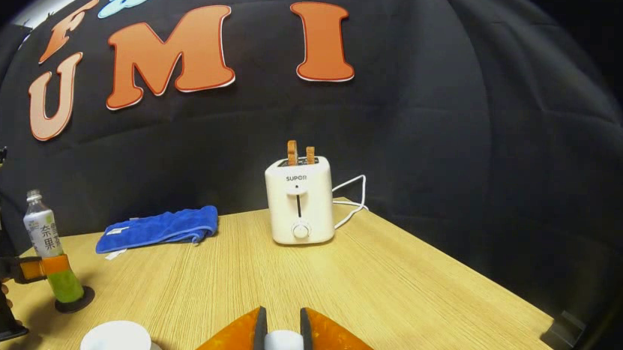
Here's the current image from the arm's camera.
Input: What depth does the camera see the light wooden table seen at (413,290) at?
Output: Approx. 25.0 cm
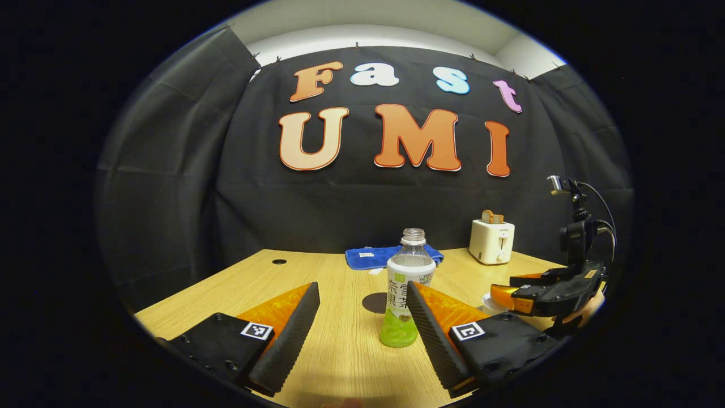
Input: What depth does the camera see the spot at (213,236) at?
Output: Approx. 66.0 cm
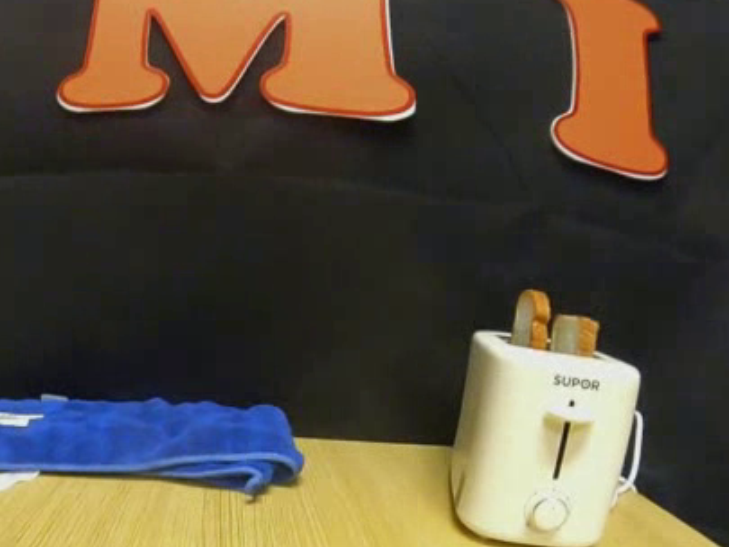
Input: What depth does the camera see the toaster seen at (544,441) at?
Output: Approx. 38.7 cm
